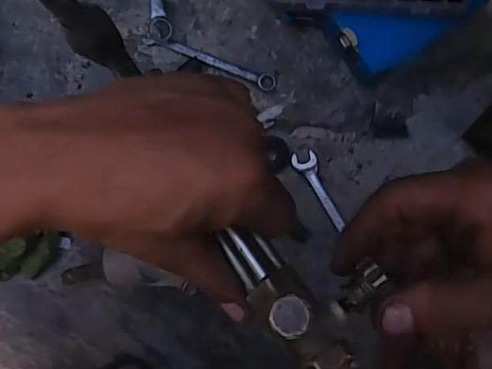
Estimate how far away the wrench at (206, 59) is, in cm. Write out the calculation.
Edges: (145, 40), (276, 85)
Real span across the view ~ 15.8 cm
Span in pixels = sqrt((276 - 145)**2 + (85 - 40)**2) = 139 px
Focal length ~ 520 px
Distance = focal length * real span / span in pixels = 520 * 15.8 / 139 = 59.1 cm
